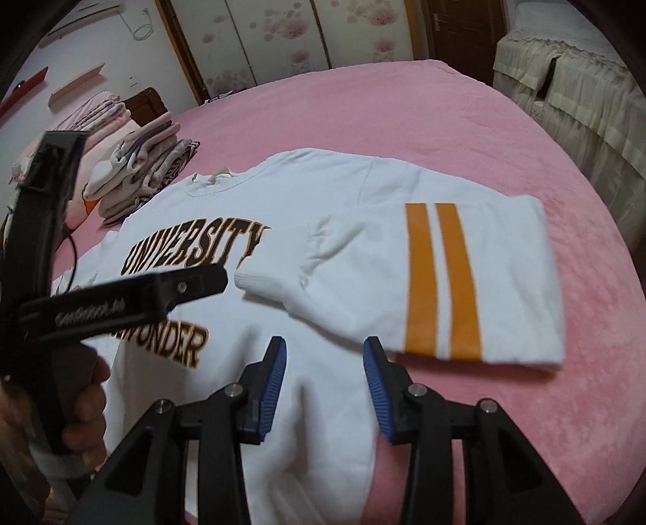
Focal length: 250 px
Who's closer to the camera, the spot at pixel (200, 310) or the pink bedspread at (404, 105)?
spot at pixel (200, 310)
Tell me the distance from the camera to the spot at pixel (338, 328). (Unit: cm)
16.1
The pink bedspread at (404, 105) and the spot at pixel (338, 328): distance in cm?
47.5
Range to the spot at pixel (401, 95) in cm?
44.6
